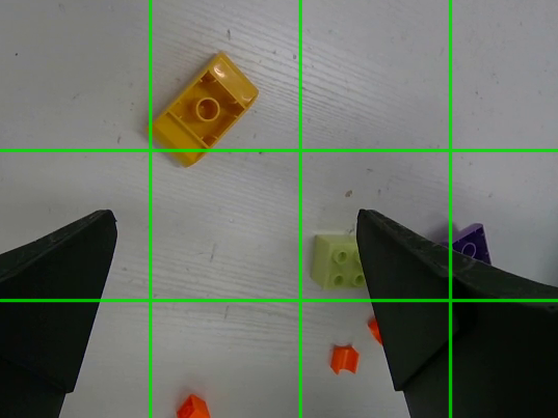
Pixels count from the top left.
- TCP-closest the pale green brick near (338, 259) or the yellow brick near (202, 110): The yellow brick.
